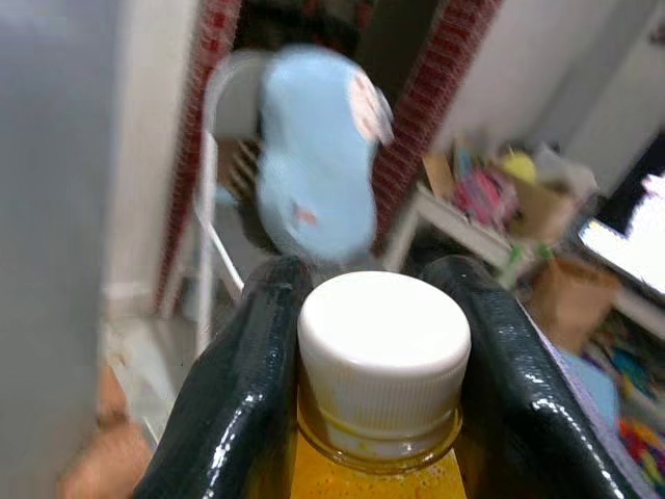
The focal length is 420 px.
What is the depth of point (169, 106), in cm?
90.0
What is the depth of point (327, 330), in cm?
6.6
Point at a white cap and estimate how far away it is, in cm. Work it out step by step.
Pixel: (384, 338)
Edges: (384, 272), (384, 460)
Size in pixels = 460 - 272 = 188 px
Physical size ≈ 3.2 cm
Depth = focal length × physical size / size in pixels = 420 × 3.2 / 188 = 7.1 cm
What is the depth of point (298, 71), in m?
0.886
